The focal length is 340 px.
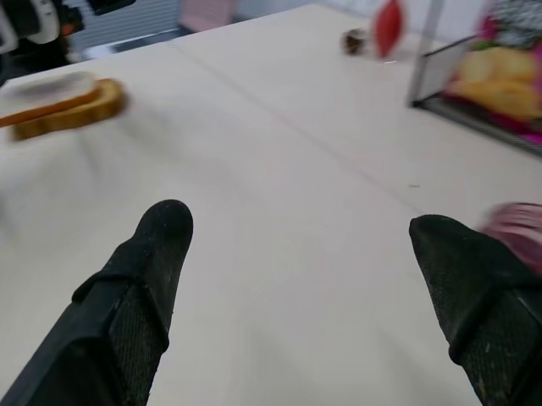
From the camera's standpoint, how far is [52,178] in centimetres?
36.3

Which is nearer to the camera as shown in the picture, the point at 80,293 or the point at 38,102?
the point at 80,293

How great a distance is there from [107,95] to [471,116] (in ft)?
1.569

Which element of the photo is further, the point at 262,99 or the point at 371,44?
the point at 371,44

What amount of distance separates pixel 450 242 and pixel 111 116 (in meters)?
0.478

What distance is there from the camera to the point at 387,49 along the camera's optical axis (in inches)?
20.97

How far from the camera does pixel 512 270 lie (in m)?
0.067

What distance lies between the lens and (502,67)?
338mm

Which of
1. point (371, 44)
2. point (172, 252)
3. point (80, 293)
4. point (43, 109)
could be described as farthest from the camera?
point (371, 44)

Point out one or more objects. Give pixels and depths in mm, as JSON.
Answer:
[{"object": "golden toast", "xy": [81, 106], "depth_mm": 447}, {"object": "pale square bread slice", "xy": [47, 88], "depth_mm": 479}]

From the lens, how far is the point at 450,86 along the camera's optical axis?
39.6 cm

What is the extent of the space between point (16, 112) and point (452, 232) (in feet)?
1.682

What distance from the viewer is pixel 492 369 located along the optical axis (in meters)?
0.066

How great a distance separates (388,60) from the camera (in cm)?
56.6

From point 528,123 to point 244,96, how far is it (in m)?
0.346

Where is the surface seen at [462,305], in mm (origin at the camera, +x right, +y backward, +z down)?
(44, -75, 23)

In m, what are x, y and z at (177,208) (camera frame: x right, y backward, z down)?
(-0.026, -0.097, 0.001)

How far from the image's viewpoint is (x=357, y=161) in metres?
0.365
